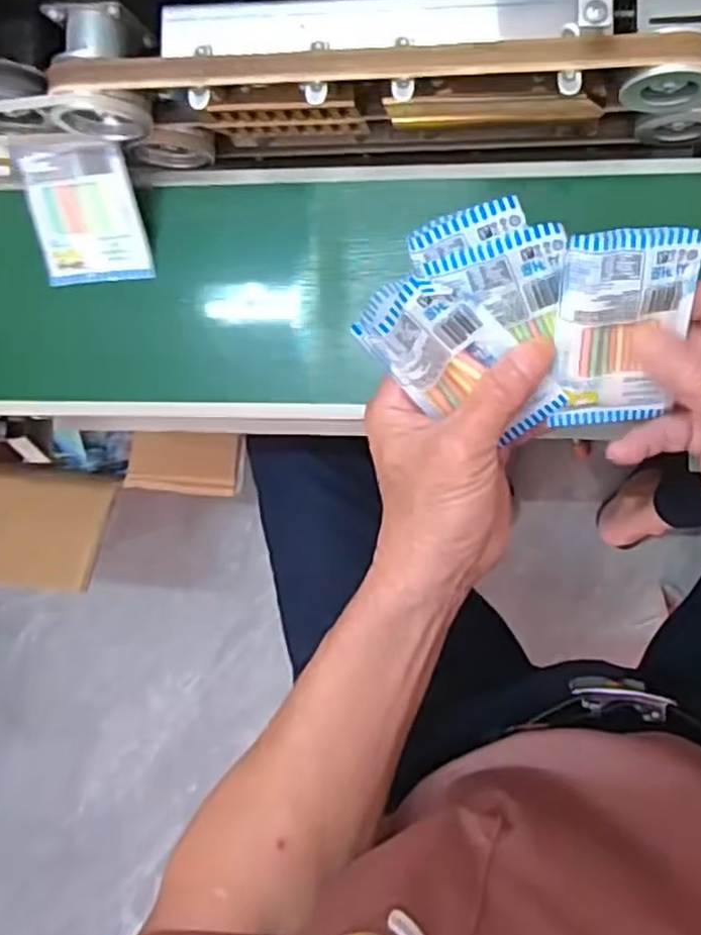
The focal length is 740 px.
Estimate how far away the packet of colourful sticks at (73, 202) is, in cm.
44.1
